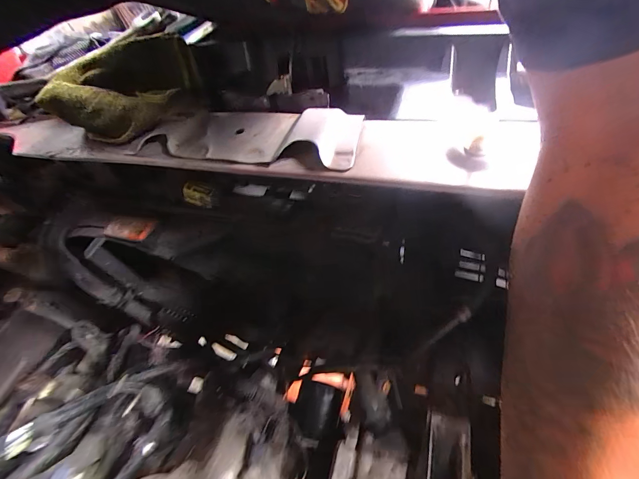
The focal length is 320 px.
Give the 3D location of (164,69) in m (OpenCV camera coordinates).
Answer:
(-0.155, -0.170, 0.316)

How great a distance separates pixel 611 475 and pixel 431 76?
28.6 centimetres

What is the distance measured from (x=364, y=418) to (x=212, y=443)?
18.0 centimetres

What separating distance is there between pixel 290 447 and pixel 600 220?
46.0 centimetres

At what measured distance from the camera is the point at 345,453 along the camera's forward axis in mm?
357

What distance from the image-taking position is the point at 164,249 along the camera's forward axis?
369 mm

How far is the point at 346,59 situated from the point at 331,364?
15.51 inches

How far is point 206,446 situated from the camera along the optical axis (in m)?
0.360

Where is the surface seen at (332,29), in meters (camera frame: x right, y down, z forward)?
(0.013, -0.211, 0.317)

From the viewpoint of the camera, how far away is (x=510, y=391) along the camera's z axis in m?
0.135

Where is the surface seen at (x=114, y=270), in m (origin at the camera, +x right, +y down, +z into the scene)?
(-0.253, 0.038, 0.388)

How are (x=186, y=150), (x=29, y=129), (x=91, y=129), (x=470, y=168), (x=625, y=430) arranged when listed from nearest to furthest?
(x=625, y=430)
(x=470, y=168)
(x=186, y=150)
(x=91, y=129)
(x=29, y=129)

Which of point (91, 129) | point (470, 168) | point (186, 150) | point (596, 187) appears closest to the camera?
point (596, 187)

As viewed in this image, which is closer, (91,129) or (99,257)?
(91,129)

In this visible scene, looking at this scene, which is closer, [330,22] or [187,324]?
[330,22]

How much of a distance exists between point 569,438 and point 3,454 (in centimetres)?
36.1

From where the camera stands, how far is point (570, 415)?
0.327 ft

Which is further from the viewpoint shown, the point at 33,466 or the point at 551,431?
the point at 33,466

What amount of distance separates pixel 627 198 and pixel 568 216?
21 mm

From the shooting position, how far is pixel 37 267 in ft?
1.442

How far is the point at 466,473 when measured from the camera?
32.2cm

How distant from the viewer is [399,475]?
0.341 m

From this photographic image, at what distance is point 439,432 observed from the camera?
34.7 centimetres
